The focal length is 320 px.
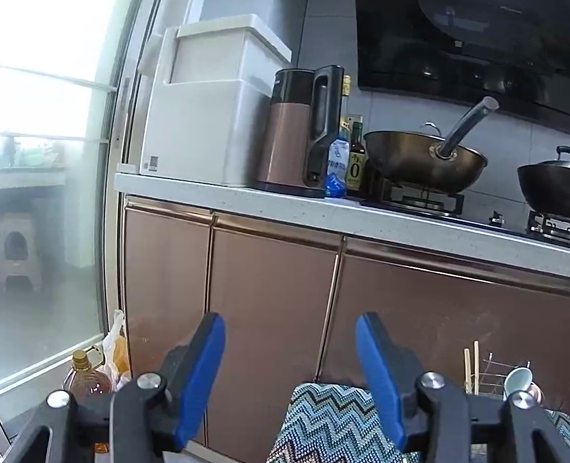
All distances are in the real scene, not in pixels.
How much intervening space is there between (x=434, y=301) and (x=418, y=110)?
2.474 feet

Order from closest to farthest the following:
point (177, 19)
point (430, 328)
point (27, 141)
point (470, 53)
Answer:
1. point (430, 328)
2. point (27, 141)
3. point (470, 53)
4. point (177, 19)

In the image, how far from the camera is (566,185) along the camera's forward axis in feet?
1.717

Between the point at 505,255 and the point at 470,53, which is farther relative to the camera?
the point at 470,53

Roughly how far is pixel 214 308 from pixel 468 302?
50.3 cm

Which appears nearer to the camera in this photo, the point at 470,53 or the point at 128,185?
the point at 128,185

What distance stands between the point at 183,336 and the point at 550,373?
2.701ft

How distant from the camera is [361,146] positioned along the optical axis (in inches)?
38.75

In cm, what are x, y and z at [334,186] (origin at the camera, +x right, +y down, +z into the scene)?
(12.3, -11.3, 78.8)

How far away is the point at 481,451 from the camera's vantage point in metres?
0.341

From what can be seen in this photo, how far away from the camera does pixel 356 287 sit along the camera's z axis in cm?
55.1

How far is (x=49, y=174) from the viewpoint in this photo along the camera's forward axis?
0.707 m

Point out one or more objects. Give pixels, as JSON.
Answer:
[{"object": "glass sliding door", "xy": [30, 145]}]

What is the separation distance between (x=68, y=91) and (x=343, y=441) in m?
1.030

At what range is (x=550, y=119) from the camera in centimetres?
77.4

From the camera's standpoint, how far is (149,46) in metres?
0.659

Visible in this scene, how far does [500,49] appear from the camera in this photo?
23.90 inches

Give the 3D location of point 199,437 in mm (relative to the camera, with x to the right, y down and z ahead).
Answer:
(-246, 585, 755)
